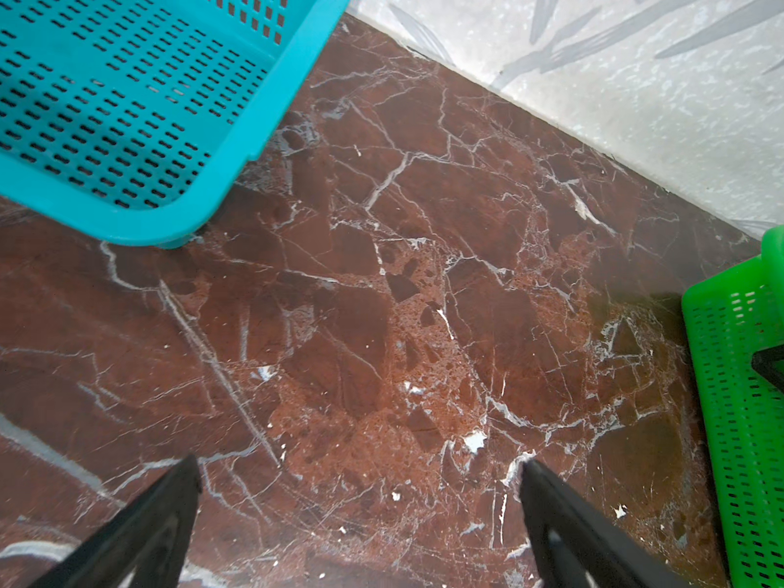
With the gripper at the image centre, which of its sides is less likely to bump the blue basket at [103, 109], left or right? right
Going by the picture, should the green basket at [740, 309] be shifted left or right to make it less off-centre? left
